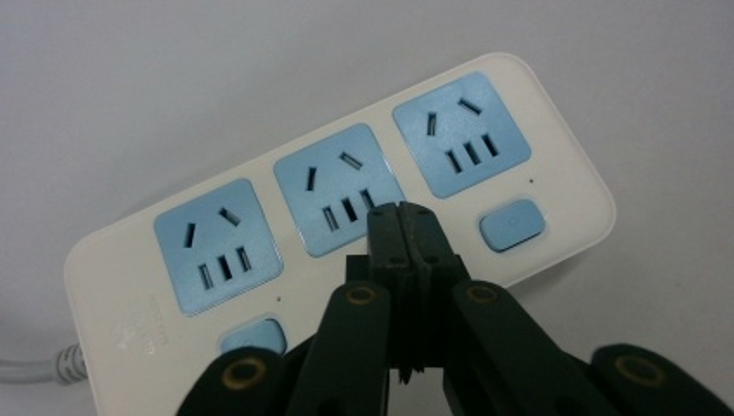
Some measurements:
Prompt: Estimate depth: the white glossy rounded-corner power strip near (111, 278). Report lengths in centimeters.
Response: 12 cm

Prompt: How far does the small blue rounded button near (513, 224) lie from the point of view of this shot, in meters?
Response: 0.11 m

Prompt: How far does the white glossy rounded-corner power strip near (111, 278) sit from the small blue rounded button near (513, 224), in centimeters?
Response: 13 cm

